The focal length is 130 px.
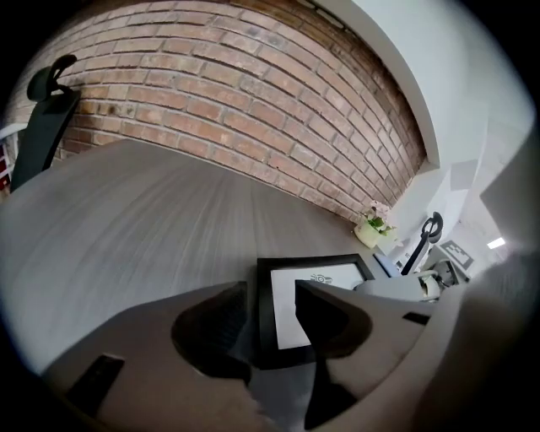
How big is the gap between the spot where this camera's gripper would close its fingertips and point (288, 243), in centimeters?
12.3

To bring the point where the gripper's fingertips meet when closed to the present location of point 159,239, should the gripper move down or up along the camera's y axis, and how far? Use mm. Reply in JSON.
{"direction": "up", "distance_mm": 27}

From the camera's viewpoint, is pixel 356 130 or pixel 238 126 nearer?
pixel 238 126

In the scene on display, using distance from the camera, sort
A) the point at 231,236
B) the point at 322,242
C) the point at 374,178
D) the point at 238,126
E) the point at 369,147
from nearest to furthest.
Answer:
the point at 231,236
the point at 322,242
the point at 238,126
the point at 369,147
the point at 374,178

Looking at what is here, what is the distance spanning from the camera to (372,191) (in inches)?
22.59

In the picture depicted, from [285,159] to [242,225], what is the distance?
1.047 feet

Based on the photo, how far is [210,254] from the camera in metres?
0.140

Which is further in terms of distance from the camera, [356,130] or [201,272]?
[356,130]

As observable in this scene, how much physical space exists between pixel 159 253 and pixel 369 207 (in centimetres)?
61.8

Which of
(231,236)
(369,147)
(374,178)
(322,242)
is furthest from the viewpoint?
(374,178)

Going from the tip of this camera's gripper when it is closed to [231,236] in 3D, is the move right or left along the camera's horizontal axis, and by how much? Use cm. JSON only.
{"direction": "left", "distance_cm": 6.4}

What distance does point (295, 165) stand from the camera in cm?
44.3

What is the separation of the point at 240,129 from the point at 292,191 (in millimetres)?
292

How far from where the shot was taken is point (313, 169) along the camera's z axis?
46.0 centimetres

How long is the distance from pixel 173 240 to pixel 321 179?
0.521 metres

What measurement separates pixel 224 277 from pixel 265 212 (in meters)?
0.180

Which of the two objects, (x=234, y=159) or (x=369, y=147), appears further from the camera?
(x=369, y=147)

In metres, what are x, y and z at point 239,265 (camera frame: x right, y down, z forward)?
(-0.038, 0.061, 0.148)

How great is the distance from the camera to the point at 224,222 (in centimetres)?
19.5

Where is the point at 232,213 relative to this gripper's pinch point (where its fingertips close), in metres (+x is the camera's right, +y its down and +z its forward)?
(-0.077, -0.059, 0.115)

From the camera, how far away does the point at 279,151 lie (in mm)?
404

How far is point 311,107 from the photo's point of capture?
331 mm

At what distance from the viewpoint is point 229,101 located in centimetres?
28.9

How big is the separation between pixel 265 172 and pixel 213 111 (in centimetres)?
25.8

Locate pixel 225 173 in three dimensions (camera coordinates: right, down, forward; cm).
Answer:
(-13.5, -12.9, 36.2)

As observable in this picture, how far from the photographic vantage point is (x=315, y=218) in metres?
0.413

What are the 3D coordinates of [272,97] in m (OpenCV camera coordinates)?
(0.005, -0.358, 0.301)
